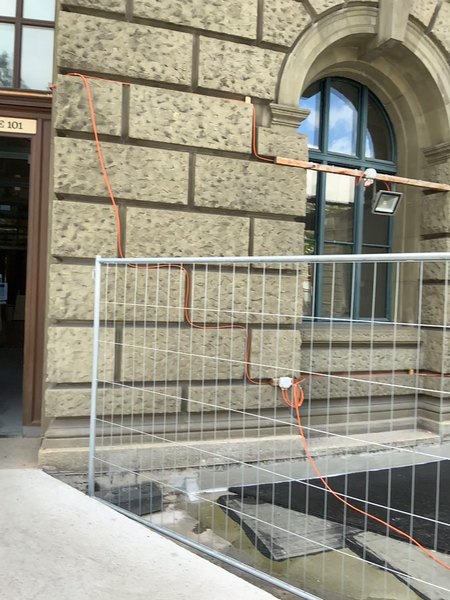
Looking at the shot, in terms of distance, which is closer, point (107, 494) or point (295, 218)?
point (107, 494)

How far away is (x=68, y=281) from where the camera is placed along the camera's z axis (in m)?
4.04

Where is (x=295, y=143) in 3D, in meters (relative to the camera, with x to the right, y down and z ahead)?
(0.65, -1.46, 4.69)

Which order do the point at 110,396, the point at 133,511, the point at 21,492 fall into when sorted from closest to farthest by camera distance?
the point at 21,492, the point at 133,511, the point at 110,396

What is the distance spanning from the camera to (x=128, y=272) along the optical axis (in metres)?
4.16

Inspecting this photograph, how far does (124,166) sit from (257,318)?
5.76ft

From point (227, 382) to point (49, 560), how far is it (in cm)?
208

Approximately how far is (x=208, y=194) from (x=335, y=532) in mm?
2883

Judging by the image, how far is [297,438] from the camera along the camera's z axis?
15.2 feet

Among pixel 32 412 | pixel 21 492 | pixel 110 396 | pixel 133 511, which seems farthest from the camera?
pixel 32 412

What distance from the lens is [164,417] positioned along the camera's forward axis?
429 cm

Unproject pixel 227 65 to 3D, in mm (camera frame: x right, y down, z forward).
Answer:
(12, -2060, 4430)

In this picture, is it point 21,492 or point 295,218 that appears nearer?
point 21,492

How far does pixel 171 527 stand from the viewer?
144 inches

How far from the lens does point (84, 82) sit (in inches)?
160

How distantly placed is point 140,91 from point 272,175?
53.0 inches

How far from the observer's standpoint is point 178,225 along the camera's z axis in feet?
14.2

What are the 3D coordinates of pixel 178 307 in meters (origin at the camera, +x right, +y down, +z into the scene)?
(-0.41, 0.08, 4.31)

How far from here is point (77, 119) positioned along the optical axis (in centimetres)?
405

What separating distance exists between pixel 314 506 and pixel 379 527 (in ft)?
1.80

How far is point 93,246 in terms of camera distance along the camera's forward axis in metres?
4.10

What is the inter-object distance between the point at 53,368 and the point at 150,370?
77cm

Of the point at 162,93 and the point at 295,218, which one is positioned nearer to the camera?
the point at 162,93
